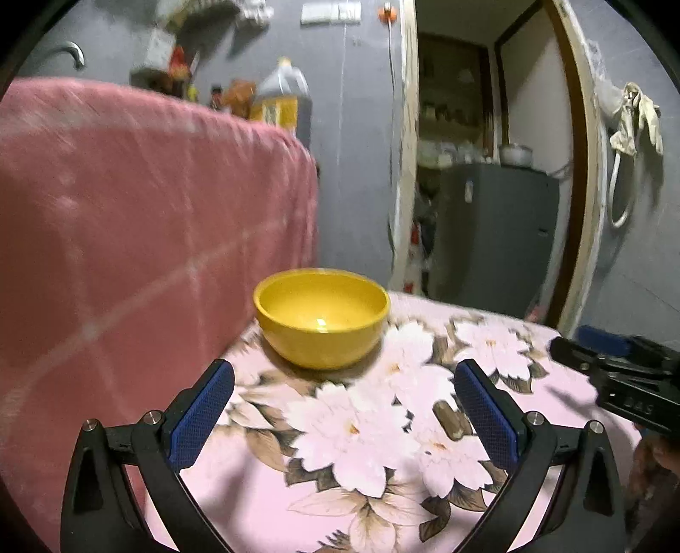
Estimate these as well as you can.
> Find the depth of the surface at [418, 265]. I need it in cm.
159.6 centimetres
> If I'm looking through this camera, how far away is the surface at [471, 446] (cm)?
16.2 centimetres
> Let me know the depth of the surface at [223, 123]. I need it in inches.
7.0 inches
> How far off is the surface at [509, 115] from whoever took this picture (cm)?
123.8 centimetres
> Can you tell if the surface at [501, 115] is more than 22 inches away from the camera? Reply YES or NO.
YES
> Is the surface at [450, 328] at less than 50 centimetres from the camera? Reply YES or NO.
YES
